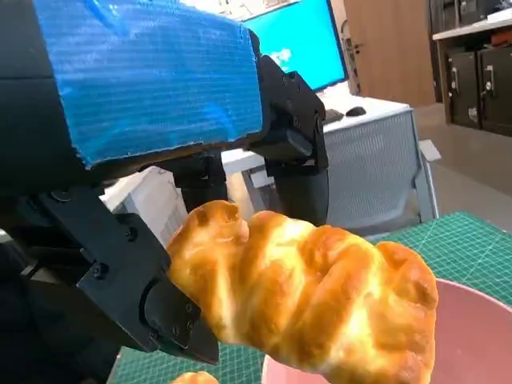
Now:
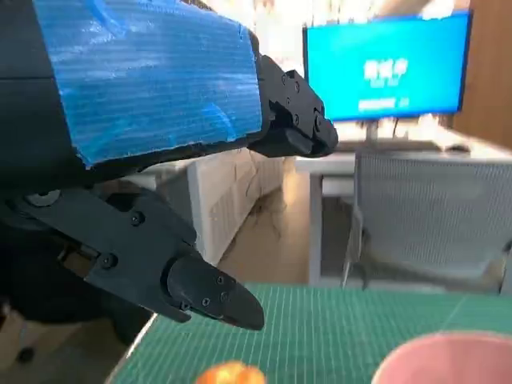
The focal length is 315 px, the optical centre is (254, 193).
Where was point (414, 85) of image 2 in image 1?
[303, 65]
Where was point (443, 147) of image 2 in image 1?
[344, 113]
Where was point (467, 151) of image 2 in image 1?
[363, 112]
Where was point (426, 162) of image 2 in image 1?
[329, 133]
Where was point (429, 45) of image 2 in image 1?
[303, 28]
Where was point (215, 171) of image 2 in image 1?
[154, 195]
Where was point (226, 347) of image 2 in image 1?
[185, 358]
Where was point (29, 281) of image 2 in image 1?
out of view
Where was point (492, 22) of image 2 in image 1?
out of view
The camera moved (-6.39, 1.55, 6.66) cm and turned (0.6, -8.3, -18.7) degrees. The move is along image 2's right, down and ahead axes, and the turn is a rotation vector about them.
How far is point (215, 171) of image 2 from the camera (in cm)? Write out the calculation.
In image 1: (154, 195)
Lens distortion: small
With the camera's turn undone = (154, 195) rotated by (-0.6, 8.3, 18.7) degrees = (206, 174)
Disparity in x = 206 - 215 = -9 px, too small to triangulate
Depth by eye ≈ 176.9 cm
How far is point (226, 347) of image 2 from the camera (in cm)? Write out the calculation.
In image 1: (185, 358)
Lens distortion: small
With the camera's turn undone = (185, 358) rotated by (-0.6, 8.3, 18.7) degrees = (183, 334)
Disparity in x = 183 - 226 = -43 px
Pixels from centre = 183 - 254 = -71 px
Depth = (focal length * move right - pixels from centre * move ahead) / disparity = (315 * (-6.39) - (-71) * 6.66) / (-43) = (-2012.85 - (-472.86)) / (-43) = -1539.99 / (-43) = 35.8 cm
